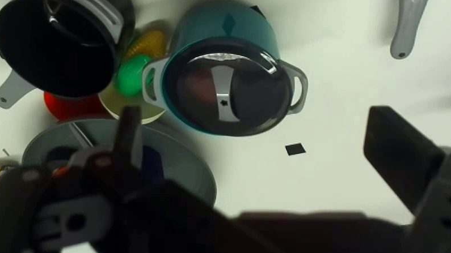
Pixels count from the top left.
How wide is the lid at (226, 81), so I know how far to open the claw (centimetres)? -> ~11.4 centimetres
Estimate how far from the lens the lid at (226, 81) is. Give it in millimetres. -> ~353 millimetres
